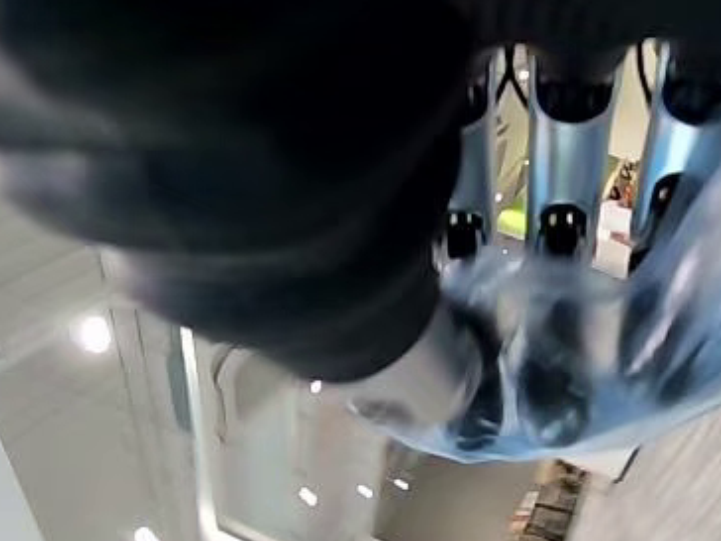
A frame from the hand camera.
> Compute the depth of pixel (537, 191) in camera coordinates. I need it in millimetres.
116 millimetres.
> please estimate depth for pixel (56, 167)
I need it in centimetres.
6.1 centimetres.
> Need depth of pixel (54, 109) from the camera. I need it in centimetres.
5.5 centimetres.
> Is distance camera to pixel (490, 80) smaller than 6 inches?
Yes.
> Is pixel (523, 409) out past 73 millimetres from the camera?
Yes.
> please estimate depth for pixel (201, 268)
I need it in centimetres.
6.9 centimetres.
